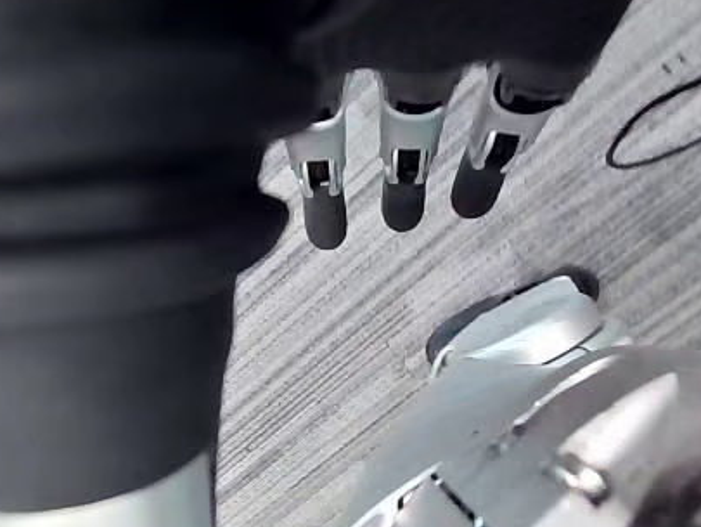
Quick sanity check: point (592, 269) more than 83 cm out from the camera? Format: JSON
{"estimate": false}

Quick sanity check: point (618, 439) more than 10 cm out from the camera? Format: JSON
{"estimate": true}

Quick sanity check: point (662, 163) more than 100 cm out from the camera? Format: JSON
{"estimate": false}

Quick sanity check: point (469, 49) more than 12 cm out from the camera? Format: JSON
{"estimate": false}

Quick sanity check: point (99, 356) more than 2 cm out from the camera? Format: JSON
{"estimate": true}

Quick sanity check: point (501, 486) more than 6 cm out from the camera? Format: JSON
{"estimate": true}

How long would a straight line from point (592, 269) to point (213, 52) be? Give it in centimeters. No need to be exact. Format: JSON
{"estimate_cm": 58}

Need depth of point (213, 52) from the camera. Give it in centimeters. No need to be exact. Format: JSON
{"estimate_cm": 5}

